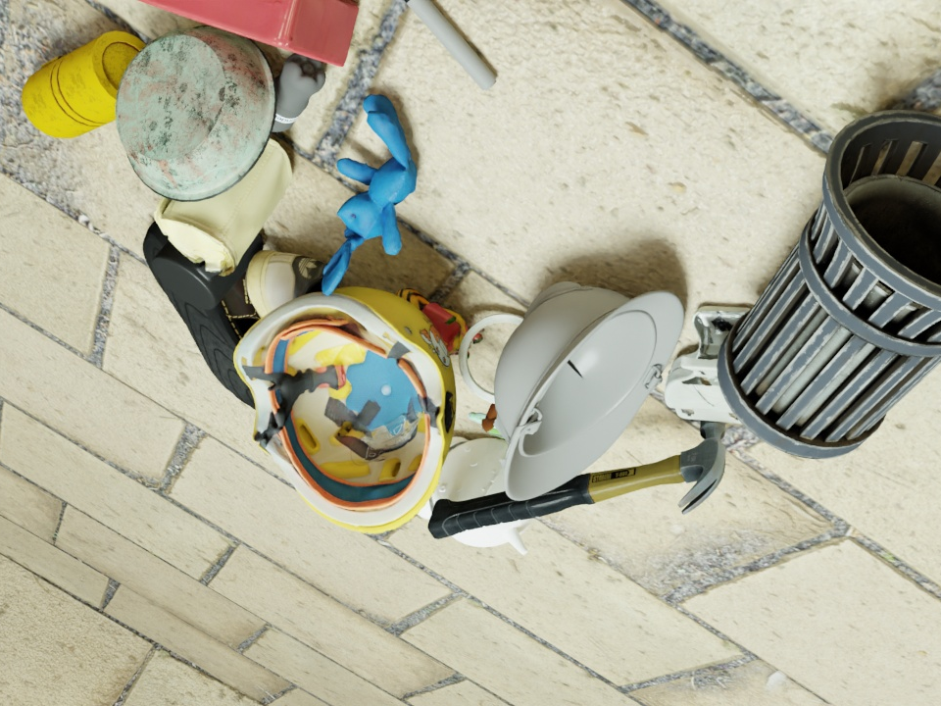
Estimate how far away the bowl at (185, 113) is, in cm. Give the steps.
Opposite edges: (195, 27), (195, 200)
Actual size ≈ 14.7 cm
Size in pixels = 200 − 27 = 173 px
Focal length ≈ 900 px
Distance = focal length × actual size ÷ size in pixels = 900 × 14.7 ÷ 173 = 76.5 cm
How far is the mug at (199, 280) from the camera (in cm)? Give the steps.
Opposite edges: (143, 247), (262, 247)
Actual size ≈ 12.5 cm
Size in pixels = 262 − 143 = 119 px
Distance = focal length × actual size ÷ size in pixels = 900 × 12.5 ÷ 119 = 94.5 cm
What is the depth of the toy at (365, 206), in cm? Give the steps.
Opposite edges: (364, 100), (340, 282)
Actual size ≈ 16.6 cm
Size in pixels = √((364 − 340)² + (282 − 100)²) = 184 px
Distance = focal length × actual size ÷ size in pixels = 900 × 16.6 ÷ 184 = 81.2 cm
